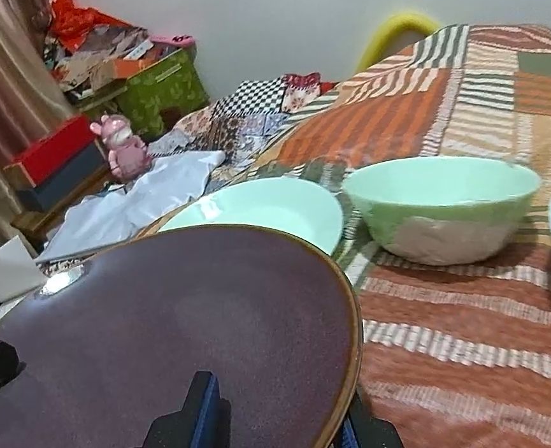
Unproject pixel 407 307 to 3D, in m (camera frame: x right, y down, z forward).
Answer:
(0.077, 0.047, 0.217)

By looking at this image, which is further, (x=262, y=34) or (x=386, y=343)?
(x=262, y=34)

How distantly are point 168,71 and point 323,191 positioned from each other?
1549 millimetres

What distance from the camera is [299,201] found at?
35.7 cm

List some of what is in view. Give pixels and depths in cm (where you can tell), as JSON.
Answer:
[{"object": "dark purple plate", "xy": [185, 327], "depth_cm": 15.4}, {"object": "mint plate", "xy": [262, 213], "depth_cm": 37.1}, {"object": "mint bowl", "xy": [441, 199]}, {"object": "striped patchwork cloth", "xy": [471, 352], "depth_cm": 17.9}]

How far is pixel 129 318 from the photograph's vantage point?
169 millimetres

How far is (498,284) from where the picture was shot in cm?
21.0

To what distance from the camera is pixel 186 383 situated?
0.427 feet

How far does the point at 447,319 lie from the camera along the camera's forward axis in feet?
0.656

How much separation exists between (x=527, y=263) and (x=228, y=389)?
0.689ft

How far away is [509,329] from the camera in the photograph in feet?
0.601

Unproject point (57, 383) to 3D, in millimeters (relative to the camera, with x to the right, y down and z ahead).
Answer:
(-97, 67, 145)

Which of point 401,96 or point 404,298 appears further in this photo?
point 401,96

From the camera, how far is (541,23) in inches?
43.15

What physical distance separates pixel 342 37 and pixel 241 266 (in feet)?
5.211

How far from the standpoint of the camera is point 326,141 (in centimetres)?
44.0

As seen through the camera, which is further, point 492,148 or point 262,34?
point 262,34

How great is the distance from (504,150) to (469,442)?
0.323 meters
